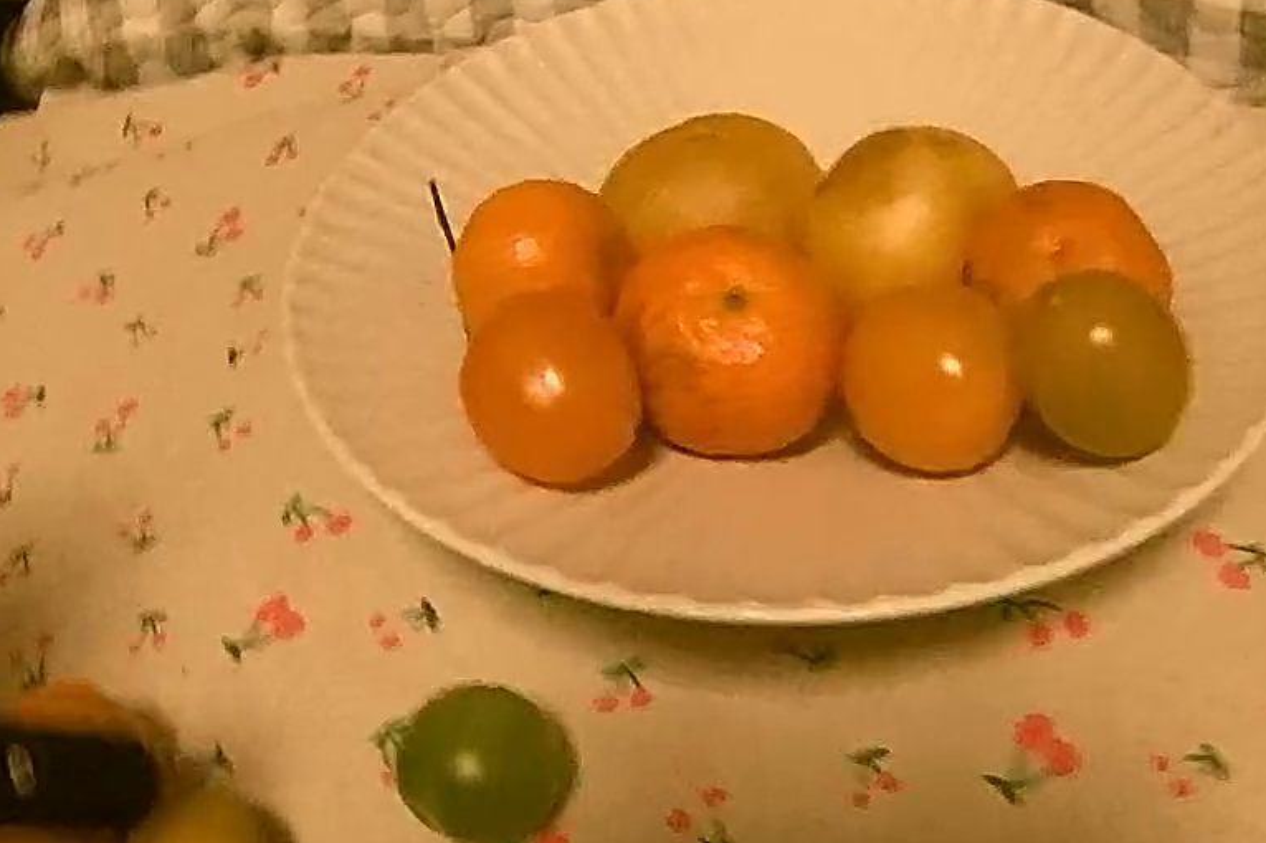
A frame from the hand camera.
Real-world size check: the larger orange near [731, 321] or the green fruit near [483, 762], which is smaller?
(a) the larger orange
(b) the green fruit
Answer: (b)
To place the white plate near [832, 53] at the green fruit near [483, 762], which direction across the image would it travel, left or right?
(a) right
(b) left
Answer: (b)
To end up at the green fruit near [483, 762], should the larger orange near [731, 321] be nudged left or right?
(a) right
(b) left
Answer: (b)
